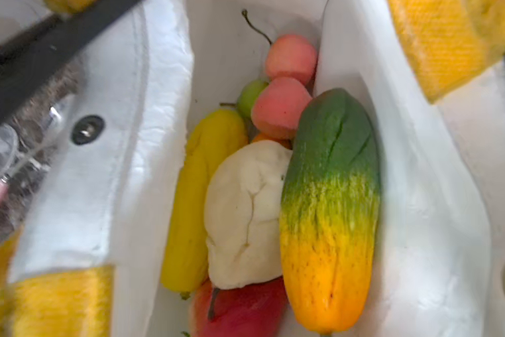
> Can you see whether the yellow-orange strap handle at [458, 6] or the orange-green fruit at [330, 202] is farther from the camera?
the orange-green fruit
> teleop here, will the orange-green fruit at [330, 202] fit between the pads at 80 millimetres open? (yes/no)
yes
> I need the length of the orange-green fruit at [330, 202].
about 118 millimetres
